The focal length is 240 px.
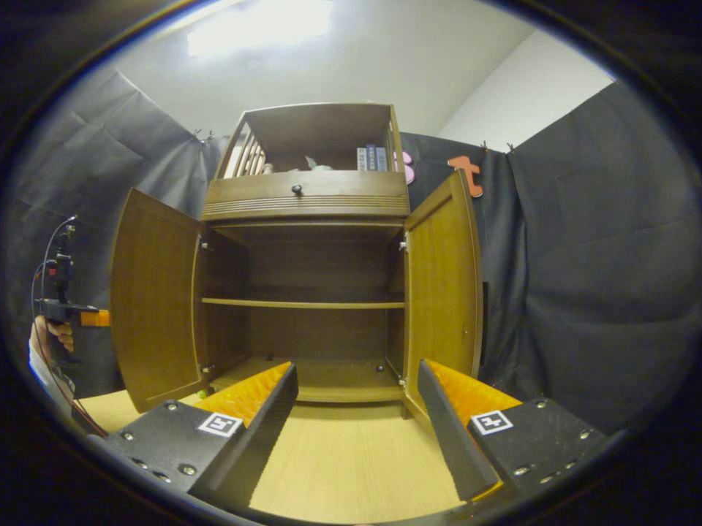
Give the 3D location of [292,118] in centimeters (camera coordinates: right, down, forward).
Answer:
(-23.8, -66.0, 75.6)

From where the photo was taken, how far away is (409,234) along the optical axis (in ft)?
1.731

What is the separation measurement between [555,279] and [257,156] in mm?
1474

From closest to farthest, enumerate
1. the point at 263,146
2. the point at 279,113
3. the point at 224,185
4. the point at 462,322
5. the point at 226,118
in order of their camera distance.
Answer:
the point at 462,322, the point at 224,185, the point at 279,113, the point at 263,146, the point at 226,118

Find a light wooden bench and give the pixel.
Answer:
[341,459]

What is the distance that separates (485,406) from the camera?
78mm

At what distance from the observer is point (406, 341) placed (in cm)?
50.1

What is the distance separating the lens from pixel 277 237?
0.720 m

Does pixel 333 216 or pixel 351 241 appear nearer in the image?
pixel 333 216

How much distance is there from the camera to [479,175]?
3.431ft

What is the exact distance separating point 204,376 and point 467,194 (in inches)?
28.44

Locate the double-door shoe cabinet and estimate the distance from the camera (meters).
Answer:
[309,200], 0.551 meters

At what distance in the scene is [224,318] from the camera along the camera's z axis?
62.3 cm

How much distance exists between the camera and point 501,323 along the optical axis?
90.1 centimetres

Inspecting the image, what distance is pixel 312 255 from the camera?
0.867 meters

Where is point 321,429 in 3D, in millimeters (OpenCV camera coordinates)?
(-82, 492, 464)

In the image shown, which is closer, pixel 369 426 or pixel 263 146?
pixel 369 426

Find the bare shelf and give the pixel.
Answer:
(306, 305)

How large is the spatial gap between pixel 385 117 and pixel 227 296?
0.941 m

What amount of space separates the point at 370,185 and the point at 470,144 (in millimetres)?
1028
